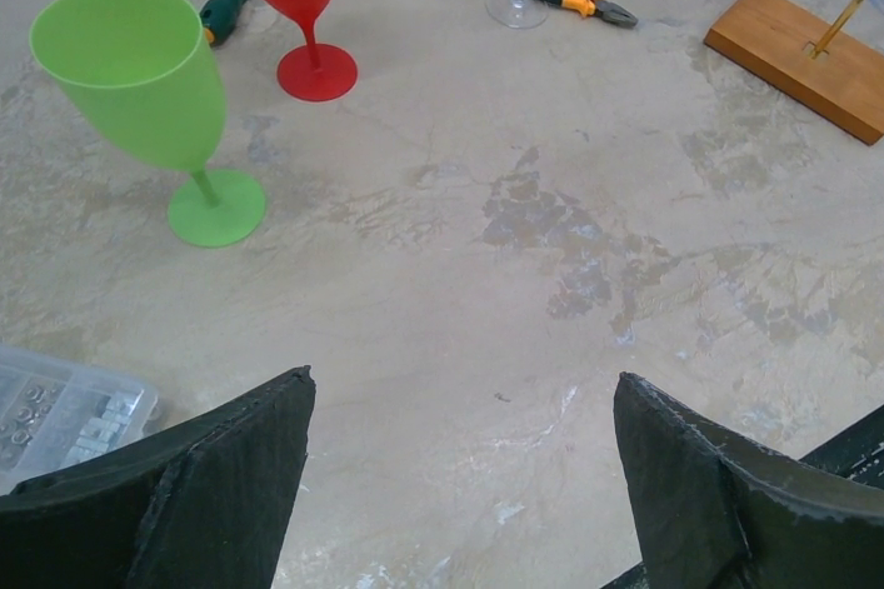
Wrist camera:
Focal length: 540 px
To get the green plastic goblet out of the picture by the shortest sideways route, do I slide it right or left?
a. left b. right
a.
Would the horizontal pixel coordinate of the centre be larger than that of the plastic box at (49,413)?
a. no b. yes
b.
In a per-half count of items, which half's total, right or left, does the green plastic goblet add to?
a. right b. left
b.
